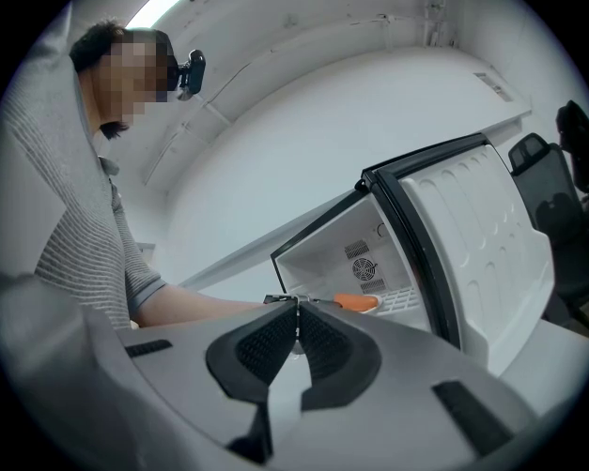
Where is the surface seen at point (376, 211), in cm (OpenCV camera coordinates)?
(20.8, -6.1, 32.9)

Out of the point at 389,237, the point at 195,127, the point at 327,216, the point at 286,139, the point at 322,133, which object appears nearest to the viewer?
the point at 327,216

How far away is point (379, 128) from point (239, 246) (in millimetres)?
1471

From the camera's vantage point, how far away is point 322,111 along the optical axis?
39.54 inches

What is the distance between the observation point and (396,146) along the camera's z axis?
2.517 ft

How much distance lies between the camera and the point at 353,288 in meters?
0.503

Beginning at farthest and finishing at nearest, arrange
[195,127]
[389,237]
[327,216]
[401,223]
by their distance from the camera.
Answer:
[195,127]
[389,237]
[327,216]
[401,223]

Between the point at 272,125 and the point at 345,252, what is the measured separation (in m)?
1.395

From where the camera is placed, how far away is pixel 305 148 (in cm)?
101.7

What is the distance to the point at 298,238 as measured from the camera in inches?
15.50

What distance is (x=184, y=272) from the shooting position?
4.824 ft

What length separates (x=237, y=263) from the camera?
131.4 centimetres

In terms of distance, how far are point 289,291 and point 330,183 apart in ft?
2.478

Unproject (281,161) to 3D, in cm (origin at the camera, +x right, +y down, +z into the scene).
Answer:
(-10.8, -60.6, 108.5)

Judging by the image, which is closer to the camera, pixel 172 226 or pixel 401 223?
pixel 401 223

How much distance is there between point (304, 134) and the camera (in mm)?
1037

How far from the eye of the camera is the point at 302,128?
1.052m

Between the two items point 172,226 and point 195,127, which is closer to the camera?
point 195,127

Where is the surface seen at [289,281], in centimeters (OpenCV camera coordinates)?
(-1.6, 16.3, 48.4)

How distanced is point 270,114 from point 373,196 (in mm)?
1624

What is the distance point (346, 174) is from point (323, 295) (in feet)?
2.552

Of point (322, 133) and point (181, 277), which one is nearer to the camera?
point (322, 133)

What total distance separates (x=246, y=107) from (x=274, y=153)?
102.5 cm
